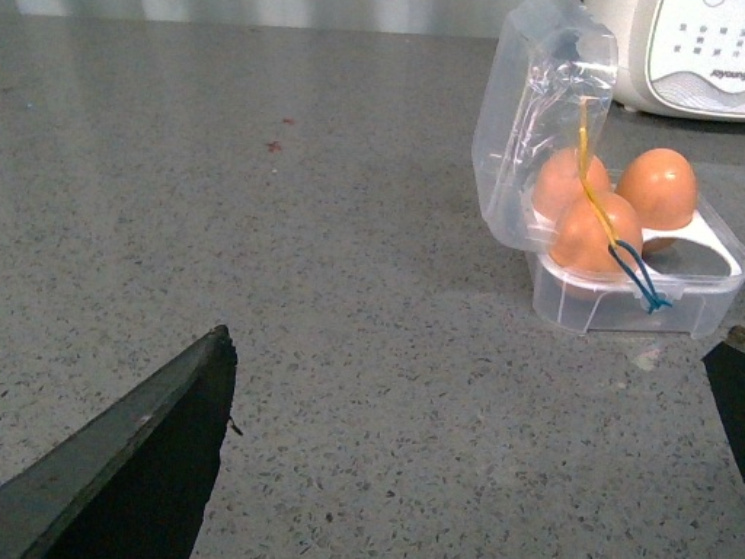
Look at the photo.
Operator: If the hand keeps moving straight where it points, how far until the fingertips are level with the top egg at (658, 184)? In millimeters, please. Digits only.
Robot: 189
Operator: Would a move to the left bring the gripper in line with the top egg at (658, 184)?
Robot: no
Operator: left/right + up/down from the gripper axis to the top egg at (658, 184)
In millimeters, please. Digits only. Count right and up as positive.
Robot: [113, -60]
